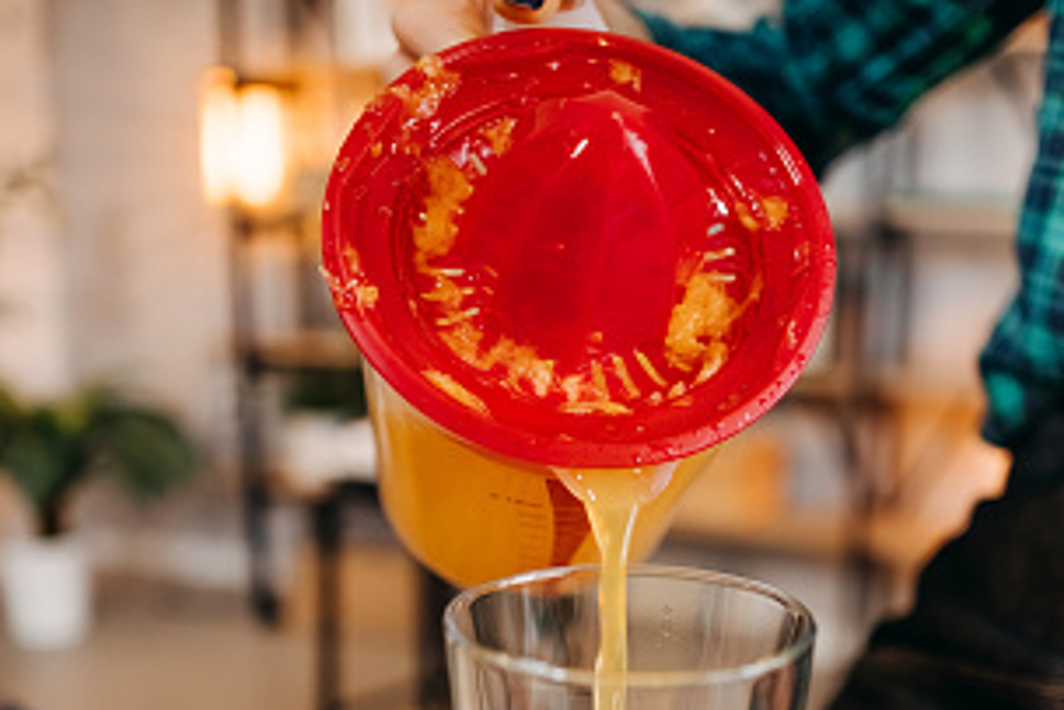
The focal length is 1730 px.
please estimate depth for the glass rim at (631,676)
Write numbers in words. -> thirty-seven centimetres
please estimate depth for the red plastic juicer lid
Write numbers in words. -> forty-six centimetres
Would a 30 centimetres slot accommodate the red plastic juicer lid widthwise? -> yes
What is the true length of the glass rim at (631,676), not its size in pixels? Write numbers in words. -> eight centimetres
